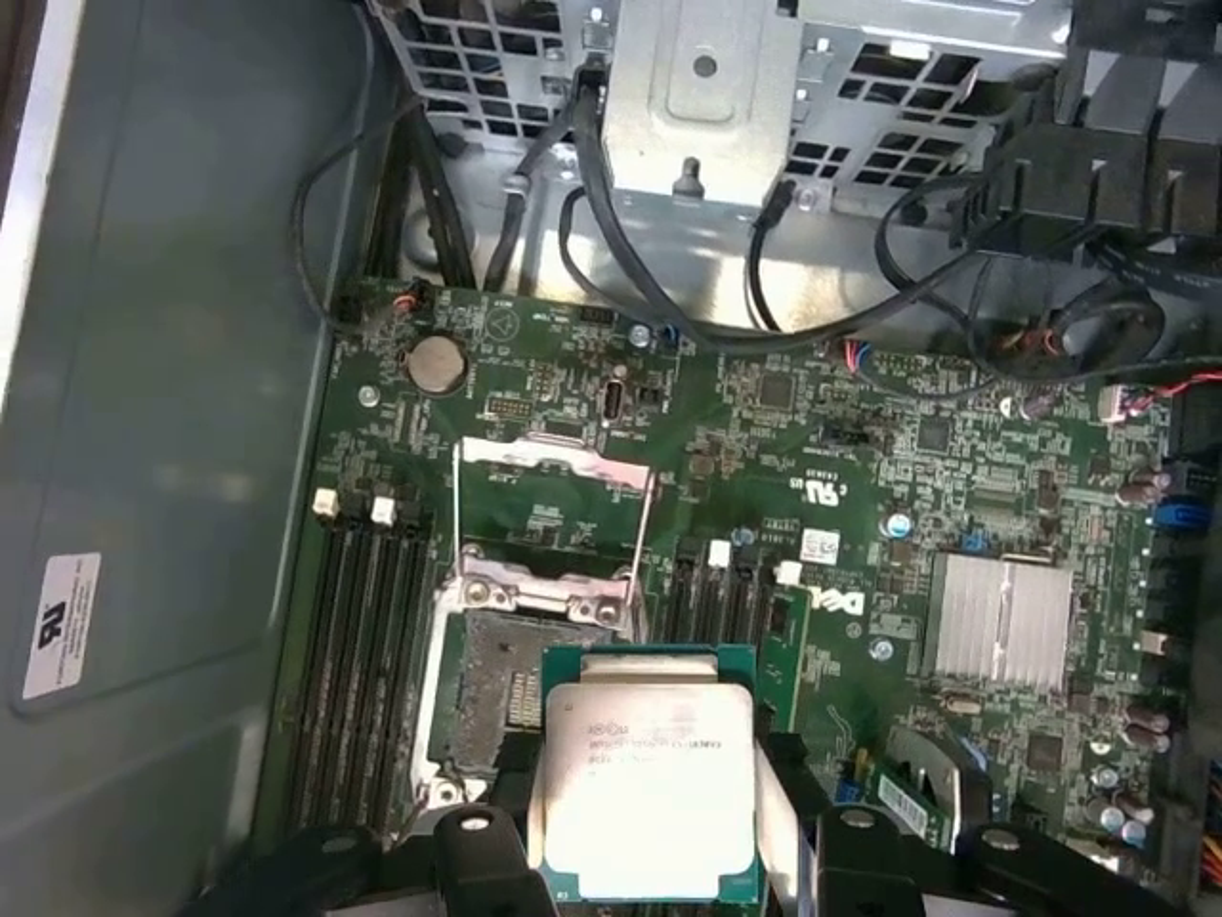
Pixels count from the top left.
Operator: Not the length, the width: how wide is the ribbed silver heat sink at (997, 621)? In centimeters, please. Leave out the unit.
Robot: 4.6
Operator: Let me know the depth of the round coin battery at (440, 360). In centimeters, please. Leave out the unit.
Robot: 27.1
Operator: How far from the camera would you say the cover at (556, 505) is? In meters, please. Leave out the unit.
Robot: 0.273
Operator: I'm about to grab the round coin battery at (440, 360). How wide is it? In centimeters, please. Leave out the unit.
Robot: 2.2
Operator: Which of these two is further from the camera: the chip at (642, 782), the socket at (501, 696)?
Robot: socket
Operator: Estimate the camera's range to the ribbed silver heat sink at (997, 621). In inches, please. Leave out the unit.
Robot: 10.1
